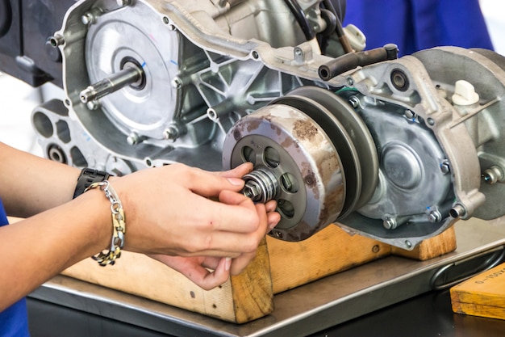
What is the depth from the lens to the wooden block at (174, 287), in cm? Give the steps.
Edges: (63, 274), (269, 255)
Actual size parallel to the image plane ≈ 22.5 cm
Size in the image = √((269 − 63)² + (274 − 255)²) = 207 px
Focal length ≈ 1350 px
Depth = focal length × actual size / size in the image = 1350 × 22.5 / 207 = 146.7 cm
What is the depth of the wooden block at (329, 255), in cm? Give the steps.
Edges: (270, 270), (391, 246)
Actual size parallel to the image plane ≈ 13.9 cm
Size in the image = √((391 − 270)² + (270 − 246)²) = 123 px
Depth = focal length × actual size / size in the image = 1350 × 13.9 / 123 = 152.6 cm
